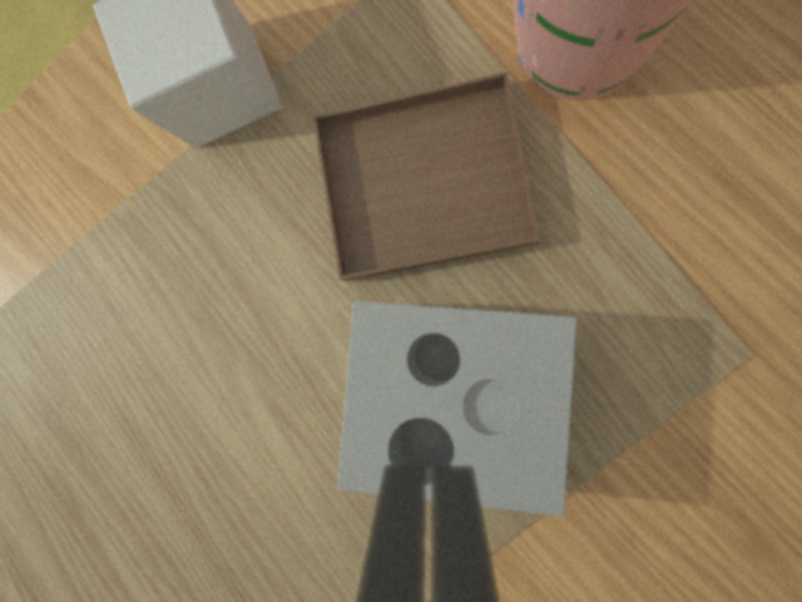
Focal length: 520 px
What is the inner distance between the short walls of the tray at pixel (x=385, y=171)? 99 mm
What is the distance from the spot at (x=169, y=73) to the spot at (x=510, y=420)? 218 mm
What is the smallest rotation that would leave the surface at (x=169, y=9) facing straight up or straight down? 0°
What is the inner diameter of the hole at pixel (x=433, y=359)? 24 mm
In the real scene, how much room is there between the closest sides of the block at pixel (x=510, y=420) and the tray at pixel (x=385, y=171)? 15 mm
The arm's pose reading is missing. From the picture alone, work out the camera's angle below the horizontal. 80°
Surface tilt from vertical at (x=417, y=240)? 90°
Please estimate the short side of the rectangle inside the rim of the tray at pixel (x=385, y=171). 84 mm
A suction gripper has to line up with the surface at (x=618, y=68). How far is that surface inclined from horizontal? 85°
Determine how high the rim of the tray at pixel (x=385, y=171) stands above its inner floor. 10 mm
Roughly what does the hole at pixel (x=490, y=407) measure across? 24 mm
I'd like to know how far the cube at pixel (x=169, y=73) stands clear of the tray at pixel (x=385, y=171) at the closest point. 23 mm
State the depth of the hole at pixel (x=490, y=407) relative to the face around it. 3 mm
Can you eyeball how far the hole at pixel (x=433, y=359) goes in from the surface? 27 mm
